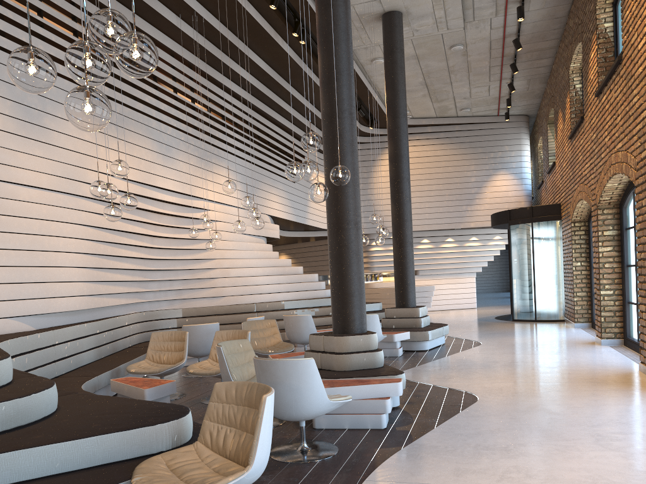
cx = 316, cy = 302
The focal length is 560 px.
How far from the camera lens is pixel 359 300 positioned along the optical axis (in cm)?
591

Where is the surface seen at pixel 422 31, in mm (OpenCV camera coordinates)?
(2056, -5258, 10809)

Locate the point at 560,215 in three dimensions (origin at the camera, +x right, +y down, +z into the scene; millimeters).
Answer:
(5685, -2027, 12961)

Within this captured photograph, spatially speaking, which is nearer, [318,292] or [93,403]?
[93,403]

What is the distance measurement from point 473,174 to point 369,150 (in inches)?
134

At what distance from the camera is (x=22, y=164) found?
20.1 feet

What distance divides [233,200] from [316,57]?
145 inches

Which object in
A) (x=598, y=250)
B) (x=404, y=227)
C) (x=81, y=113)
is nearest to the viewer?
(x=81, y=113)

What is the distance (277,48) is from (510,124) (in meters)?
9.73

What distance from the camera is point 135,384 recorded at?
5.49m

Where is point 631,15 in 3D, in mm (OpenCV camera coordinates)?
(3641, -3314, 6424)

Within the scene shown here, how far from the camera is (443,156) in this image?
58.1 feet

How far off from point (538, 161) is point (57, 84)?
50.3 feet

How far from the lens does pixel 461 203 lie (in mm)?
17746

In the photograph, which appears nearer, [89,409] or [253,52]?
[89,409]

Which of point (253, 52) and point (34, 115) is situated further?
point (253, 52)

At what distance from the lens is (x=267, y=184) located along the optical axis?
13090mm

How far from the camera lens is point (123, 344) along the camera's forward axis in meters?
8.63

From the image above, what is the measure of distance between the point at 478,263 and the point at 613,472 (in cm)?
1646

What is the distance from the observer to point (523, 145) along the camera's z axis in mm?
17555

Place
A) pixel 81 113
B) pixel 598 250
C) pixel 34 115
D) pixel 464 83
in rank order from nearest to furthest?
pixel 81 113
pixel 34 115
pixel 598 250
pixel 464 83

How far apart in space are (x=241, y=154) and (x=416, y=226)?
7841mm

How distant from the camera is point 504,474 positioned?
353 cm
